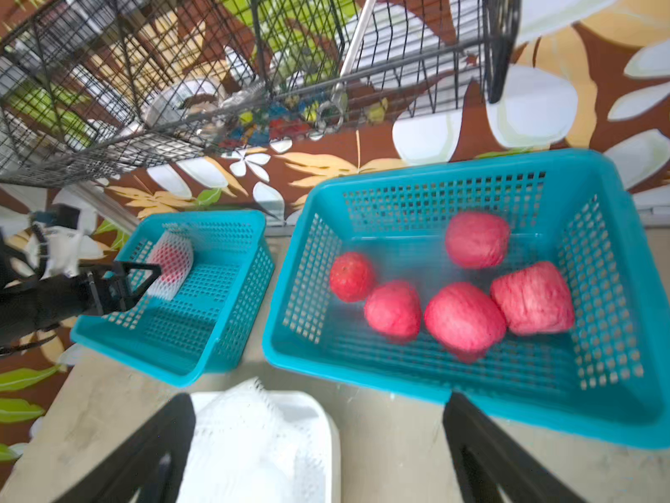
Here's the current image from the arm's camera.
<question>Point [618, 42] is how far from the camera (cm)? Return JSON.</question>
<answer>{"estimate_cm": 25.6}</answer>
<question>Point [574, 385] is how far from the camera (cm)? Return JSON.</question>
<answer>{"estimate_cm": 29.7}</answer>
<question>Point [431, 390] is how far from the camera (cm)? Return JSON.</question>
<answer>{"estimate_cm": 25.0}</answer>
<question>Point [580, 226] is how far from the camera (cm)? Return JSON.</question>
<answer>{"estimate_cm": 32.8}</answer>
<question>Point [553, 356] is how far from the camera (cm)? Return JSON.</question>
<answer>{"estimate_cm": 31.9}</answer>
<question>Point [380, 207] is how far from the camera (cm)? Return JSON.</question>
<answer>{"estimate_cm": 43.8}</answer>
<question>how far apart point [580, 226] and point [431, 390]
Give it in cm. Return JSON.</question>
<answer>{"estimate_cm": 24.4}</answer>
